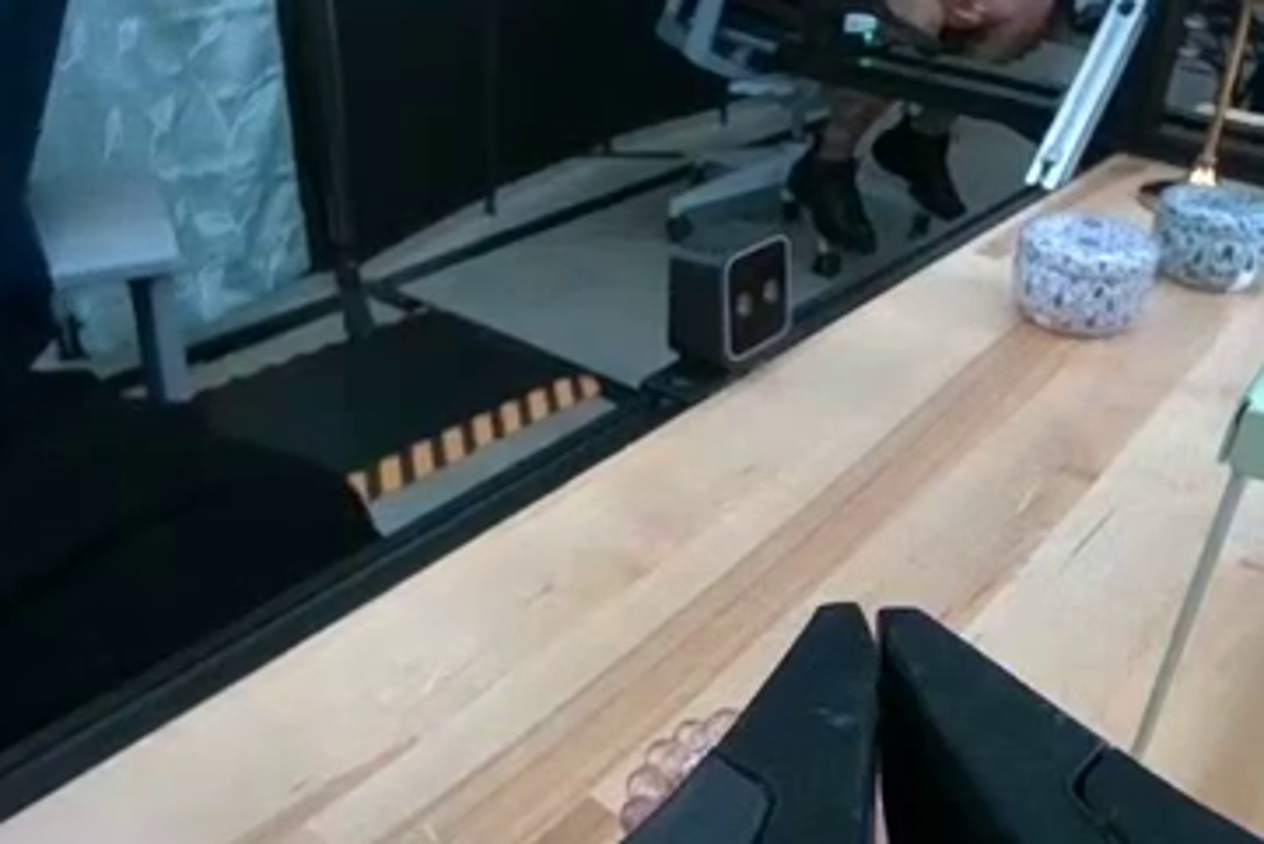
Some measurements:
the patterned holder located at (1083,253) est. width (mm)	58
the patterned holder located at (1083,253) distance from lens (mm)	490
